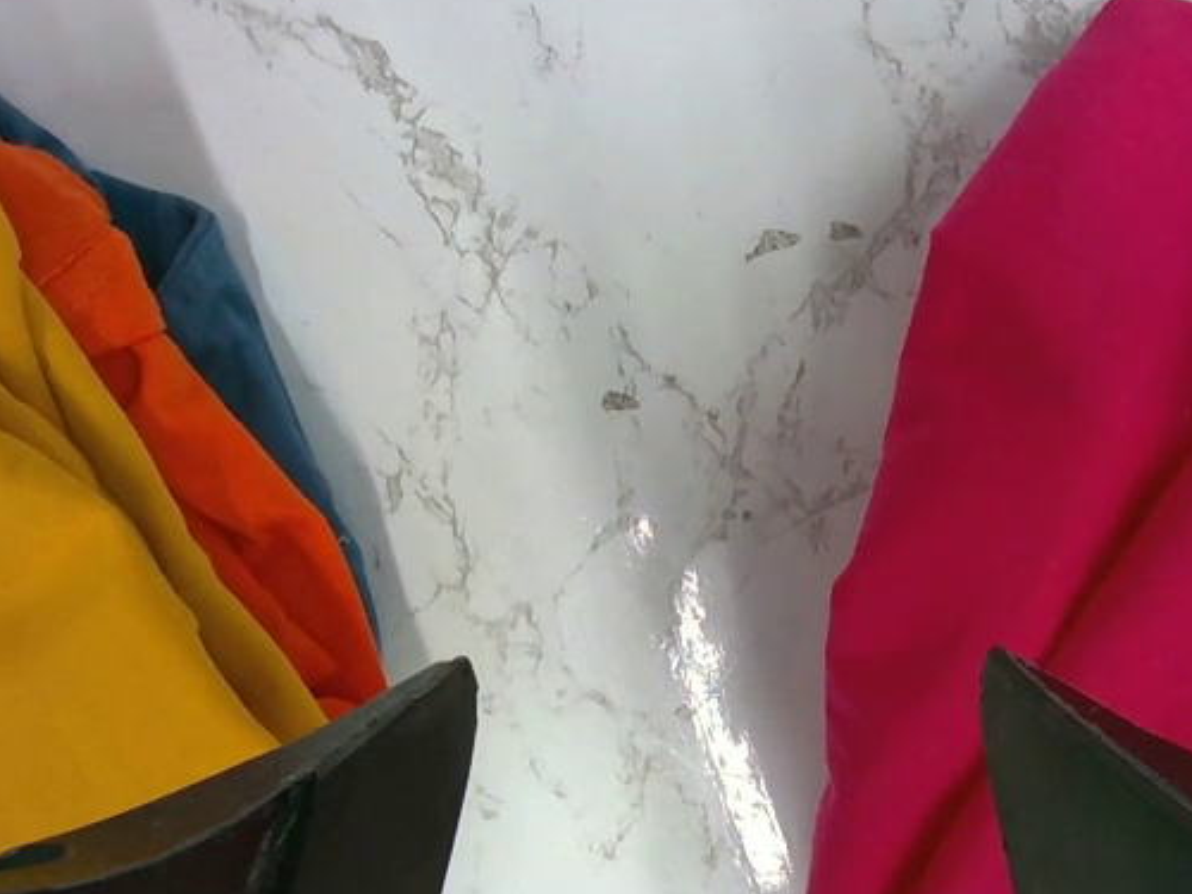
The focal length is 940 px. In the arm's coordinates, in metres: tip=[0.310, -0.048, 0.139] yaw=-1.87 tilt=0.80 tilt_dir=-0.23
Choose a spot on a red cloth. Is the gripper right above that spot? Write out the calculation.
Red cloth: at (1183, 470)
Spot straight below the gripper: (759, 589)
Error right in the picture ~ 0.090 m
Error up in the picture ~ 0.034 m
Picture right, in the arm's axes = (cos(yaw), sin(yaw)) = (cos(-1.87), sin(-1.87)) = (-0.295, -0.956)
Picture up, in the arm's axes = (-sin(yaw), cos(yaw)) = (0.956, -0.295)
Move = error right * picture right + error up * picture up = 0.090 * (-0.295, -0.956) + 0.034 * (0.956, -0.295) = (0.006, -0.096) m
New position = tip + move = (0.310, -0.048) + (0.006, -0.096) = (0.316, -0.144) m
Distance to move = sqrt(0.006**2 + (-0.096)**2) = 0.096 m
Lined up (within 0.02 m)? 0.096 >= 0.02, so no
